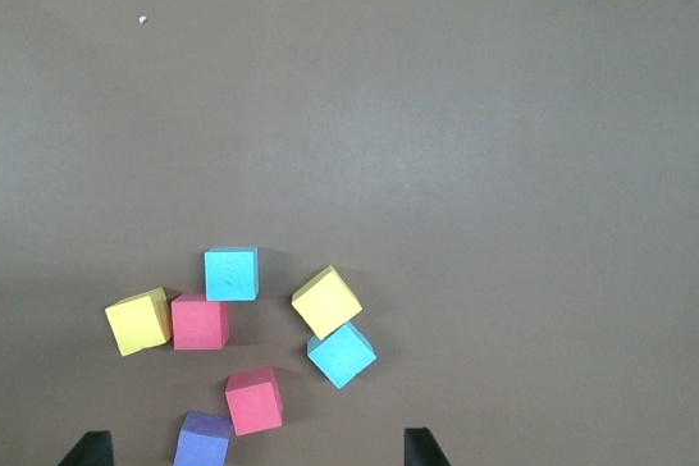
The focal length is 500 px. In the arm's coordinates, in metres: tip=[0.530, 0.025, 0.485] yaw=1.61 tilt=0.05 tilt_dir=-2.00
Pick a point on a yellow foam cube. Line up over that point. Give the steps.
Yellow foam cube: at (324, 301)
Where the gripper would land: (297, 266)
Error right in the picture ≈ 0.034 m
Error up in the picture ≈ -0.034 m
Picture right, in the arm's axes = (cos(yaw), sin(yaw)) = (cos(1.61), sin(1.61)) = (-0.039, 0.999)
Picture up, in the arm's axes = (-sin(yaw), cos(yaw)) = (-0.999, -0.039)
Move = error right × picture right + error up × picture up = 0.034 × (-0.039, 0.999) + (-0.034) × (-0.999, -0.039) = (0.033, 0.035) m
Goal = tip + move = (0.530, 0.025) + (0.033, 0.035) = (0.563, 0.060) m
Distance to move = √(0.033² + 0.035²) = 0.048 m
Lined up already (within 0.02 m)? 0.048 ≥ 0.02, so no
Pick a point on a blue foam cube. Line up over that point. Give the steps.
Blue foam cube: at (231, 266)
Where the gripper would land: (297, 266)
Error right in the picture ≈ -0.077 m
Error up in the picture ≈ 0.008 m
Picture right, in the arm's axes = (cos(yaw), sin(yaw)) = (cos(1.61), sin(1.61)) = (-0.039, 0.999)
Picture up, in the arm's axes = (-sin(yaw), cos(yaw)) = (-0.999, -0.039)
Move = error right × picture right + error up × picture up = -0.077 × (-0.039, 0.999) + 0.008 × (-0.999, -0.039) = (-0.005, -0.077) m
Goal = tip + move = (0.530, 0.025) + (-0.005, -0.077) = (0.525, -0.052) m
Distance to move = √((-0.005)² + (-0.077)²) = 0.077 m
Lined up already (within 0.02 m)? 0.077 ≥ 0.02, so no
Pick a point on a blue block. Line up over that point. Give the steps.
Blue block: at (345, 352)
Where the gripper would land: (297, 266)
Error right in the picture ≈ 0.057 m
Error up in the picture ≈ -0.097 m
Picture right, in the arm's axes = (cos(yaw), sin(yaw)) = (cos(1.61), sin(1.61)) = (-0.039, 0.999)
Picture up, in the arm's axes = (-sin(yaw), cos(yaw)) = (-0.999, -0.039)
Move = error right × picture right + error up × picture up = 0.057 × (-0.039, 0.999) + (-0.097) × (-0.999, -0.039) = (0.095, 0.061) m
Goal = tip + move = (0.530, 0.025) + (0.095, 0.061) = (0.625, 0.086) m
Distance to move = √(0.095² + 0.061²) = 0.113 m
Lined up already (within 0.02 m)? 0.113 ≥ 0.02, so no
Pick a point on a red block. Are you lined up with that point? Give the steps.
Red block: at (200, 320)
Where the gripper would land: (297, 266)
Error right in the picture ≈ -0.115 m
Error up in the picture ≈ -0.057 m
Picture right, in the arm's axes = (cos(yaw), sin(yaw)) = (cos(1.61), sin(1.61)) = (-0.039, 0.999)
Picture up, in the arm's axes = (-sin(yaw), cos(yaw)) = (-0.999, -0.039)
Move = error right × picture right + error up × picture up = -0.115 × (-0.039, 0.999) + (-0.057) × (-0.999, -0.039) = (0.061, -0.113) m
Goal = tip + move = (0.530, 0.025) + (0.061, -0.113) = (0.591, -0.088) m
Distance to move = √(0.061² + (-0.113)²) = 0.128 m
Lined up (within 0.02 m)? 0.128 ≥ 0.02, so no
